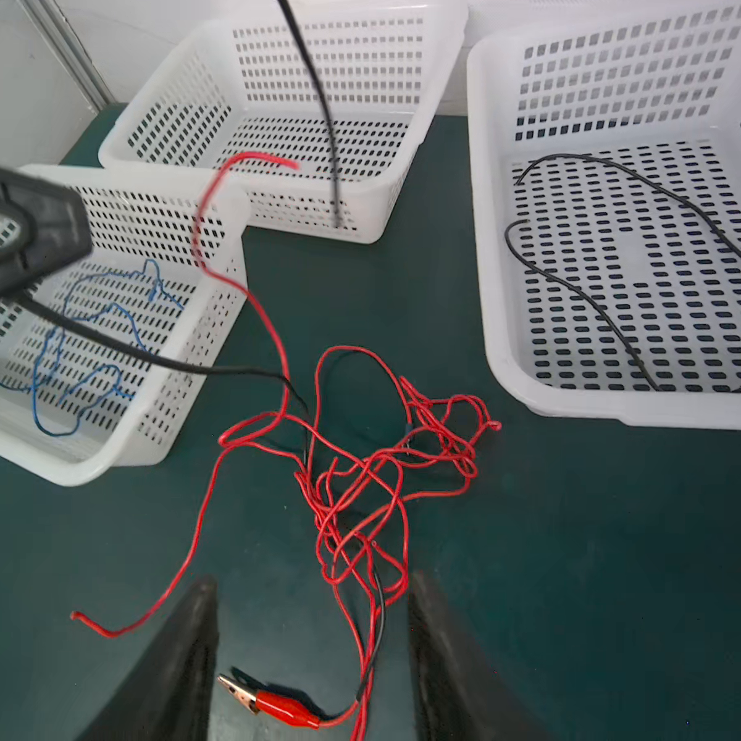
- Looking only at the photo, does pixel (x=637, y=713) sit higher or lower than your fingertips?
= lower
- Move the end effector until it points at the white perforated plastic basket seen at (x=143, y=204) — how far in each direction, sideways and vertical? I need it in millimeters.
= left 168; up 26
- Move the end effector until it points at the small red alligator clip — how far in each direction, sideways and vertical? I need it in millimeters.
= left 33; down 231
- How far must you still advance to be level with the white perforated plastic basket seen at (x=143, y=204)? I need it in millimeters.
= 392
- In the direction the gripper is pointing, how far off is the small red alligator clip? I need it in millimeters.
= 91
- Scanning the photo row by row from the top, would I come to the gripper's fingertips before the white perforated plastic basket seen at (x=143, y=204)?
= no
